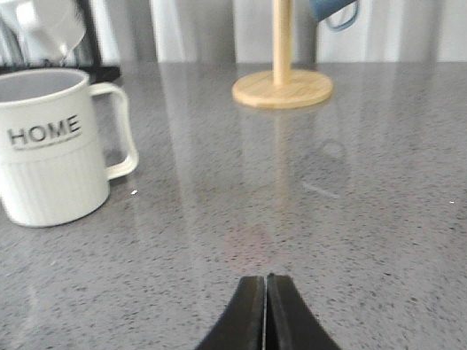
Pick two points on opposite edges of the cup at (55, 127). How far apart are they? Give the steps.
Real span ≈ 12.8 cm
Edge pixels: (45, 68), (72, 219)
Apparent span = √((72 − 45)² + (219 − 68)²) = 153 px
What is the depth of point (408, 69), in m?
0.654
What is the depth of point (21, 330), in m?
0.241
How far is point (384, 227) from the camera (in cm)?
31.3
